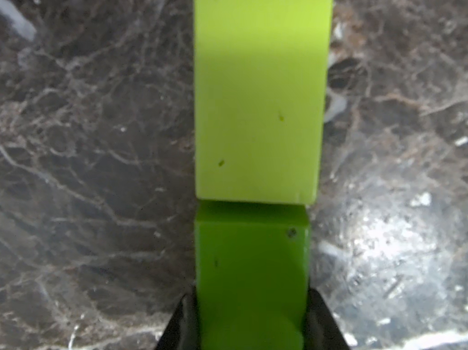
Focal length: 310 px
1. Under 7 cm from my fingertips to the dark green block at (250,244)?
Yes.
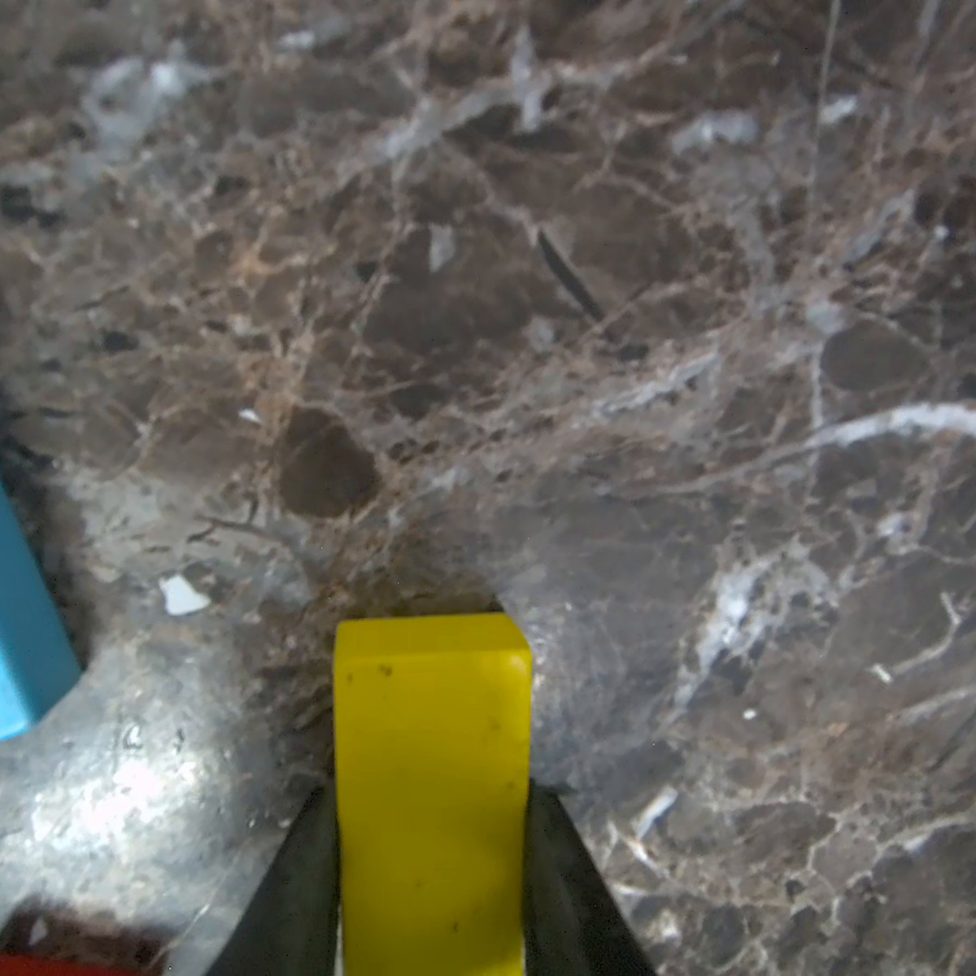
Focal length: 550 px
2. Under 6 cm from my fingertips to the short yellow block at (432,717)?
Yes.
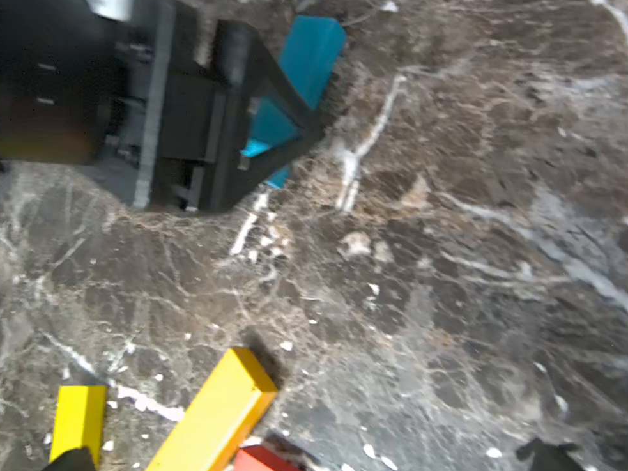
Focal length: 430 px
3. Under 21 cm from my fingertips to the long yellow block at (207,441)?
Yes.
